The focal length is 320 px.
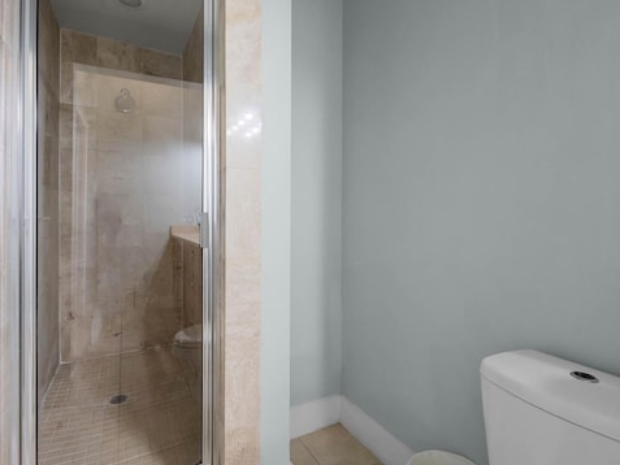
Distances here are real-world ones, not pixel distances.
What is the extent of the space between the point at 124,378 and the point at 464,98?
159cm

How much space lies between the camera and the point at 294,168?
1.61m

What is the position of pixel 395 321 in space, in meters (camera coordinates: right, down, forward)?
(0.37, 0.39, 1.48)

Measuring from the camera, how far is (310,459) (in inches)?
60.3

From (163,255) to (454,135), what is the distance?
1165 mm

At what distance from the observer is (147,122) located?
1.12m

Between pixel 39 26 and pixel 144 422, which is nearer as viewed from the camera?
pixel 39 26

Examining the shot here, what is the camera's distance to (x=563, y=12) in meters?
0.91

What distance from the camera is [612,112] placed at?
2.76 feet

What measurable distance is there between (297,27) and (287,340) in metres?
1.50

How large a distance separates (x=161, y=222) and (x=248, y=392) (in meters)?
0.69

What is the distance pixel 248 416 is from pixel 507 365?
2.73 feet

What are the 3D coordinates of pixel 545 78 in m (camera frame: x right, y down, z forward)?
(0.67, -0.44, 0.96)

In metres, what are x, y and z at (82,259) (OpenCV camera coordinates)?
(-0.79, 0.09, 1.06)

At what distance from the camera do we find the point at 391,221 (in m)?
1.48

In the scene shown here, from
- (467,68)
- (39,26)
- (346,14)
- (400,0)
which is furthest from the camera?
(346,14)

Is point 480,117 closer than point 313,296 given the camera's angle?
Yes

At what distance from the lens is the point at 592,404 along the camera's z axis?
2.36 feet

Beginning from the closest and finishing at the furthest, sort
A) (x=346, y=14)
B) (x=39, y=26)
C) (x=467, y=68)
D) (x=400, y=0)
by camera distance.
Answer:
1. (x=39, y=26)
2. (x=467, y=68)
3. (x=400, y=0)
4. (x=346, y=14)

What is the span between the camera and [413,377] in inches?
54.9

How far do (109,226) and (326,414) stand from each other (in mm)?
1434

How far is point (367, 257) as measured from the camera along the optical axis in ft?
5.32

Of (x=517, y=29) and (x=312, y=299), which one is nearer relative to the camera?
(x=517, y=29)
